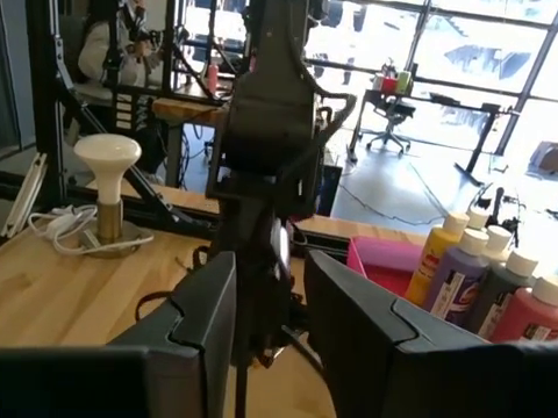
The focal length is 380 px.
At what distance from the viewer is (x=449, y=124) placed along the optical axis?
4205 millimetres

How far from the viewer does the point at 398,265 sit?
65.5 cm

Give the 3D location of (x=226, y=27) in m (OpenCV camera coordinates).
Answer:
(-0.426, -1.456, 2.973)

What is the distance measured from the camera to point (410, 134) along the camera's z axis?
4.286 metres

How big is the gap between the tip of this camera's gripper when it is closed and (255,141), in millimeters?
170

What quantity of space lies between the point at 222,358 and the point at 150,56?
74.27 inches

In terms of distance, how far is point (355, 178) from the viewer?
143.53 inches

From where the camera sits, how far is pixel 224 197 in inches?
10.43

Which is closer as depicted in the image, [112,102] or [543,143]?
[112,102]

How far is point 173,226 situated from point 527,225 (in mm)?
3558

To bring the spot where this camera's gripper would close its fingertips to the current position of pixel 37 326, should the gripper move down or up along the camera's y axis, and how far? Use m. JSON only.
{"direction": "down", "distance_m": 0.122}

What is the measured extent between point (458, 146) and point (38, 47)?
14.339 ft

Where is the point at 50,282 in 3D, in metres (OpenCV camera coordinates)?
(-0.313, 0.101, 0.488)

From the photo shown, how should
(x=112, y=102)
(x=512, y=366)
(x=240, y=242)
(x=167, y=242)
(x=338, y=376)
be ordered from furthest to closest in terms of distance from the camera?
1. (x=112, y=102)
2. (x=167, y=242)
3. (x=240, y=242)
4. (x=338, y=376)
5. (x=512, y=366)

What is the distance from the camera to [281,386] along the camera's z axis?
16.48 inches

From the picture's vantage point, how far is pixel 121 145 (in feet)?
1.760

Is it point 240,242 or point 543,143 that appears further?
point 543,143

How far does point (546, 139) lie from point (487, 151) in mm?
521

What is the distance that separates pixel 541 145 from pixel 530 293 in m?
4.384

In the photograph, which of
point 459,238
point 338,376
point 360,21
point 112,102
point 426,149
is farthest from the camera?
point 426,149

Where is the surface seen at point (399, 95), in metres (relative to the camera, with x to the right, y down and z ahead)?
(1.214, -1.157, 3.968)

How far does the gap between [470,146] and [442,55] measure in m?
1.008

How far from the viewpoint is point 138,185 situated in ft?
2.062

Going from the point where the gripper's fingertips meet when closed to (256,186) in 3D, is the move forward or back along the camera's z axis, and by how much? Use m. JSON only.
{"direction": "forward", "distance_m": 0.165}

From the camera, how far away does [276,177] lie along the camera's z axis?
0.281m

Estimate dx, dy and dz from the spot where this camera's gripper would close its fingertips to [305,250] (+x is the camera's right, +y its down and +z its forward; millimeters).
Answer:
(44, 53, 553)

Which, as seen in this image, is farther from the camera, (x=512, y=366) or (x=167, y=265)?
(x=167, y=265)
